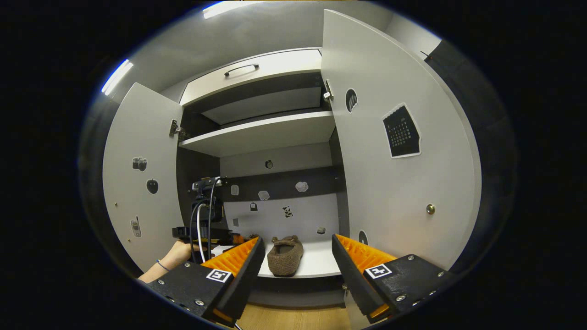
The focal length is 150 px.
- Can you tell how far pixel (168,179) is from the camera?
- 0.321 m
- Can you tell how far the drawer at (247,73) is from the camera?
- 0.374 m
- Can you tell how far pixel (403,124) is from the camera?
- 0.093 m
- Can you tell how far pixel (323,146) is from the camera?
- 0.602 m
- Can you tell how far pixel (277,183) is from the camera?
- 0.599 m
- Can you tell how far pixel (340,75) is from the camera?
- 0.211 m
